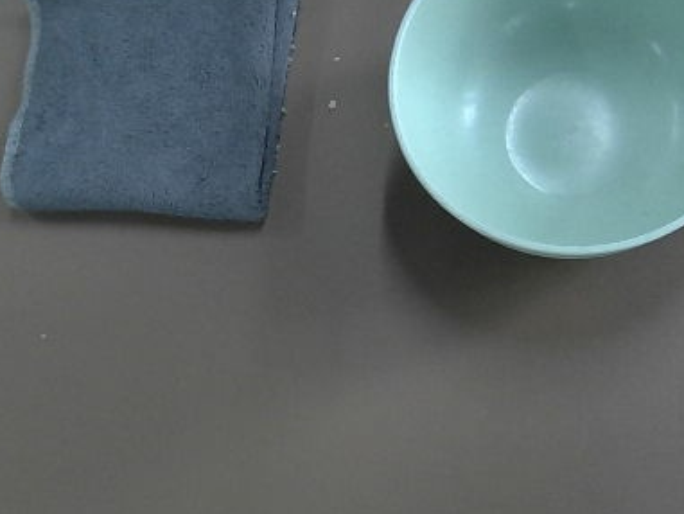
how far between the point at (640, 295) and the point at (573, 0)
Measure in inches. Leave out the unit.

4.8

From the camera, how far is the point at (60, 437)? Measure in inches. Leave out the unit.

14.5

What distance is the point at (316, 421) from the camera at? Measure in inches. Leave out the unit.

13.5

